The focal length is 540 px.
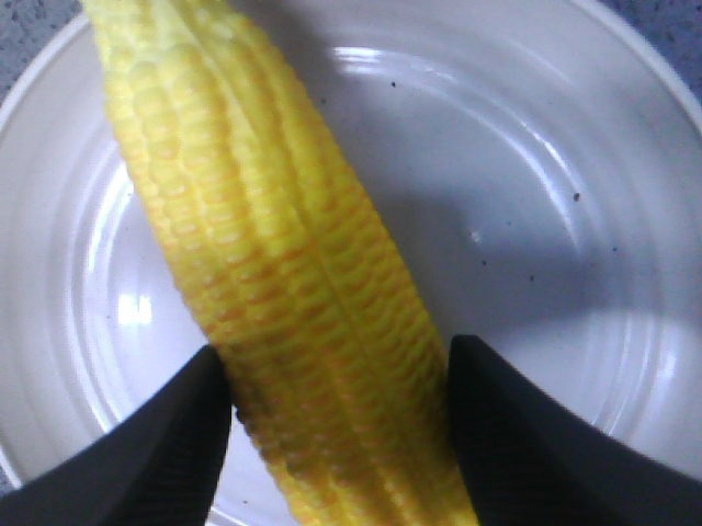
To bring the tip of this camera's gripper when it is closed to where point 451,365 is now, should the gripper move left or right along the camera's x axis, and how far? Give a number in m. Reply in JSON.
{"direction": "right", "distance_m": 0.024}

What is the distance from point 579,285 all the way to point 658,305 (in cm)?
1.8

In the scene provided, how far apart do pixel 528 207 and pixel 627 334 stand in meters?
0.043

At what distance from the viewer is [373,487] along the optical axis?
0.359 ft

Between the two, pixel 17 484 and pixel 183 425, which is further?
pixel 17 484

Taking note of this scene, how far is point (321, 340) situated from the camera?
10.4 cm

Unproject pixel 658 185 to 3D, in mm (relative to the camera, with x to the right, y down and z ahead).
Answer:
(75, -13, 131)

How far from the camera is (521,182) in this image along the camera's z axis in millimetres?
143

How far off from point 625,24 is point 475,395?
0.278ft

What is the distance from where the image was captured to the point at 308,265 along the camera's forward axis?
102 millimetres

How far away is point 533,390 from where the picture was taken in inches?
3.67

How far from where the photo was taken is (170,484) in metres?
0.082

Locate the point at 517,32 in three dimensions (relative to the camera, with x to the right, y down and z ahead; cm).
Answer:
(4.1, -4.8, 12.7)

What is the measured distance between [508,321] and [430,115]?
60mm

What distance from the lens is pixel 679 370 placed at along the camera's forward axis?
0.453ft

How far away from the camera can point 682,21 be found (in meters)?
0.138

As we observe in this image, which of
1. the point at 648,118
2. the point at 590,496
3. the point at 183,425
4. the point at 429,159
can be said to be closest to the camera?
the point at 590,496

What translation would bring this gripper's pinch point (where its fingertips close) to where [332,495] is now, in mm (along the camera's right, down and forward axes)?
(-2, 22, -10)

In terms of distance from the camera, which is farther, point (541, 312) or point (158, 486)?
point (541, 312)

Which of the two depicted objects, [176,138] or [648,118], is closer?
[176,138]

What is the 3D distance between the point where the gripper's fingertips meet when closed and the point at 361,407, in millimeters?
15

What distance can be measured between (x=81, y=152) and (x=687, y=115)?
0.147 meters

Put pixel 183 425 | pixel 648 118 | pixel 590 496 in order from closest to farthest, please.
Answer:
pixel 590 496, pixel 183 425, pixel 648 118

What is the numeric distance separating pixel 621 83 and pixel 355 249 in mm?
73

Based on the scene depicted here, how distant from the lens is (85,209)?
152mm

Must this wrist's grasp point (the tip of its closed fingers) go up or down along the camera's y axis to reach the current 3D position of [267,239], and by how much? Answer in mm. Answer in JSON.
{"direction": "up", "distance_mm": 30}

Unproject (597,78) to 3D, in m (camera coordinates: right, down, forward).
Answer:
(0.059, -0.037, 0.126)
